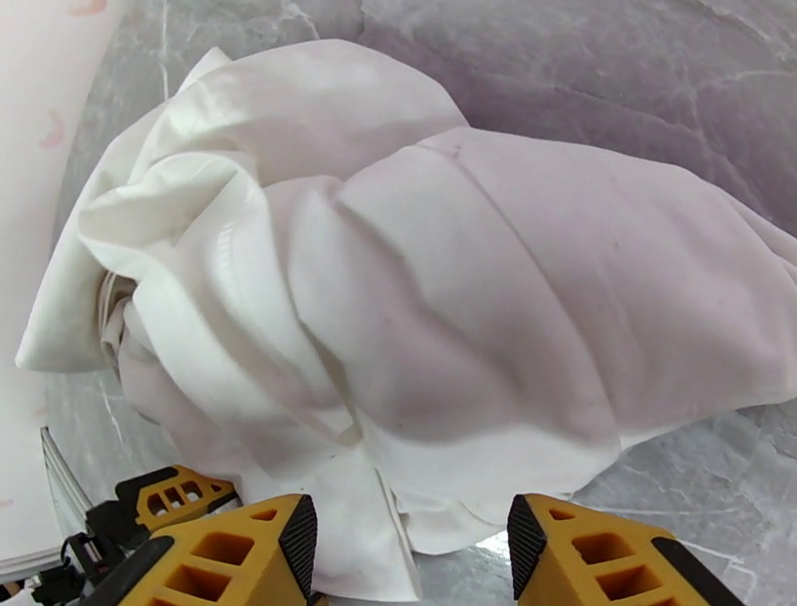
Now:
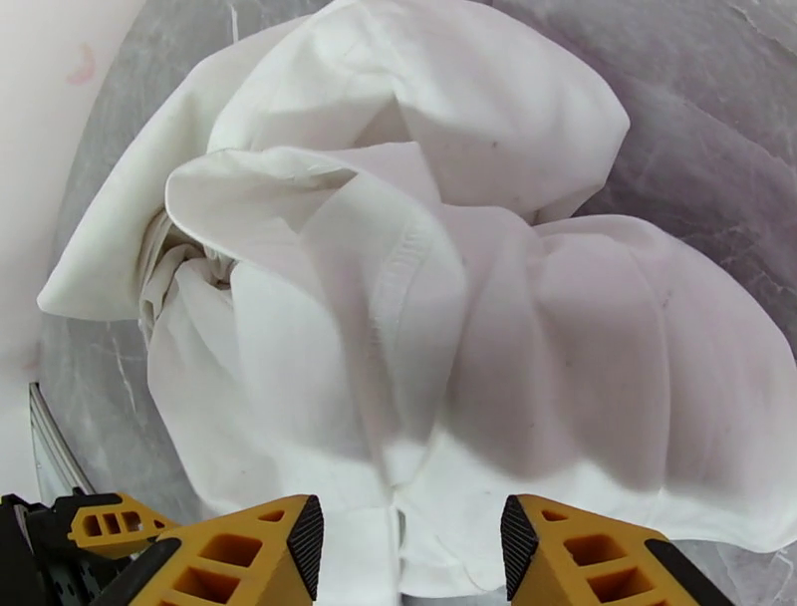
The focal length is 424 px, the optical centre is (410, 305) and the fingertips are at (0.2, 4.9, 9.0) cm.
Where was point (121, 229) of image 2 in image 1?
[68, 293]
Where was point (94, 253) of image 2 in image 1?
[50, 317]
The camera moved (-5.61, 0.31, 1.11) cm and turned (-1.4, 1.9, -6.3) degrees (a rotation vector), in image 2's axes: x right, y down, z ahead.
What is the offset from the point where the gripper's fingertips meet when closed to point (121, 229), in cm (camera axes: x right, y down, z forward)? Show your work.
In image 1: (68, 293)
Lens distortion: too large to triangulate
Estimated depth ≈ 14.4 cm
Right of the camera ≈ -12.4 cm
Down from the camera ≈ -3.2 cm
Offset = (right, down, depth) − fingertips = (-12.4, -3.2, 14.4) − (0.2, 4.9, 9.0) = (-12.6, -8.1, 5.4) cm
Would the fingertips close on that exact spot? no
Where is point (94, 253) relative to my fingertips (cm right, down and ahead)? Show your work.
In image 1: (50, 317)
Lens distortion: too large to triangulate
Estimated depth ≈ 13.9 cm
Right of the camera ≈ -13.6 cm
Down from the camera ≈ -2.2 cm
Offset = (right, down, depth) − fingertips = (-13.6, -2.2, 13.9) − (0.2, 4.9, 9.0) = (-13.8, -7.1, 4.9) cm
Would the fingertips close on that exact spot? no
